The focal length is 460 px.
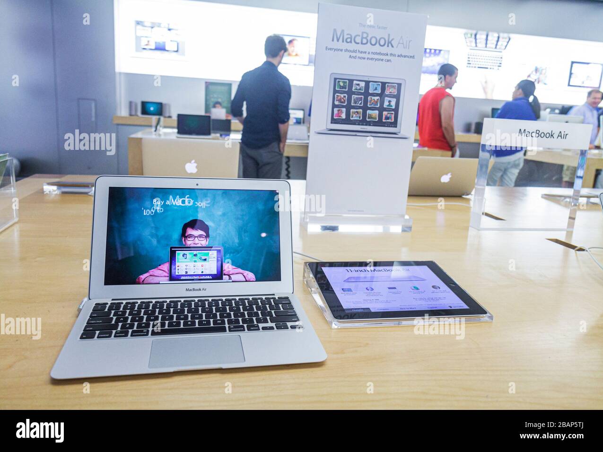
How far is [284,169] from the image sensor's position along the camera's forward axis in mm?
5316

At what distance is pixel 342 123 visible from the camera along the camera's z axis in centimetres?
147

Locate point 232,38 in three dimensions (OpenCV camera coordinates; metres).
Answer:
(-0.85, -2.31, 5.67)

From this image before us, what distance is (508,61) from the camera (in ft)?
20.8

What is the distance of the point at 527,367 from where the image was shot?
72 cm

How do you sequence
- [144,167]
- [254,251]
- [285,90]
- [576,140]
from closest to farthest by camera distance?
[254,251], [576,140], [144,167], [285,90]

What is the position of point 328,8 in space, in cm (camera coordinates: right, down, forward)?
(8, -66, 139)

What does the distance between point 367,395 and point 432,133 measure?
10.4 ft

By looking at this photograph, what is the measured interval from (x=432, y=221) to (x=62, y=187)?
141cm

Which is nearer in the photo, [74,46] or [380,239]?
[380,239]

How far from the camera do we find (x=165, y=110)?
5627mm

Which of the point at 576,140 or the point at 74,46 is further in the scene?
the point at 74,46

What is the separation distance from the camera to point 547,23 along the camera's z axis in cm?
615

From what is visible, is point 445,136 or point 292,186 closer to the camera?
point 292,186

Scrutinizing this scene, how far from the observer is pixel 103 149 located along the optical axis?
223 inches

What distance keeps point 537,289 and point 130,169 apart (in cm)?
290

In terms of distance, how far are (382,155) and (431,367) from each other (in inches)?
37.1

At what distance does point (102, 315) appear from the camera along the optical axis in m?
0.74

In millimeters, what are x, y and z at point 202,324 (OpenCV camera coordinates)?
(-159, 159, 739)

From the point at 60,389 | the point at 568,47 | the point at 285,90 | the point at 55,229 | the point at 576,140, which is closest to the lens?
the point at 60,389

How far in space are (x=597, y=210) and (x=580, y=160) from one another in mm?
520

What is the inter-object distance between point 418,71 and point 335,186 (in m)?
0.45

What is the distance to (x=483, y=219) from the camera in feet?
5.52
